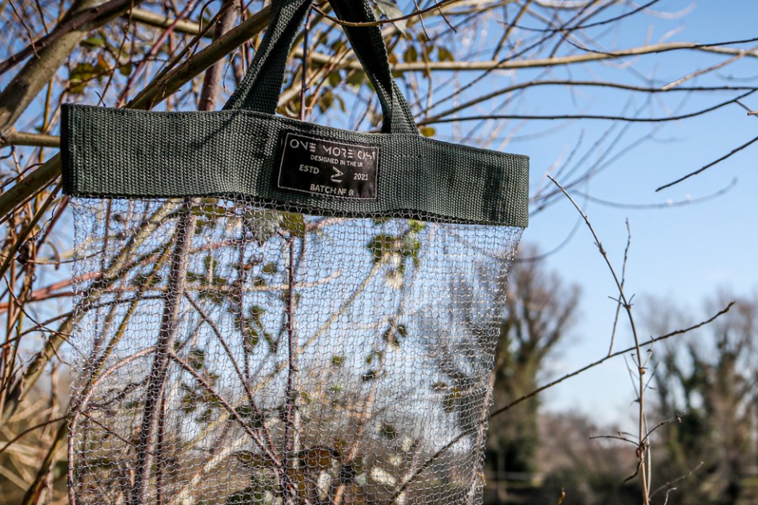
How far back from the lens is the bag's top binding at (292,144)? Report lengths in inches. ~30 inches
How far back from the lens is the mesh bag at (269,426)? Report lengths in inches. ~32 inches
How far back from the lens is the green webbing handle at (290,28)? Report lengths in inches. ~30 inches
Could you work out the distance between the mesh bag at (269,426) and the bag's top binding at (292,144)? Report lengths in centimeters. ~17 centimeters
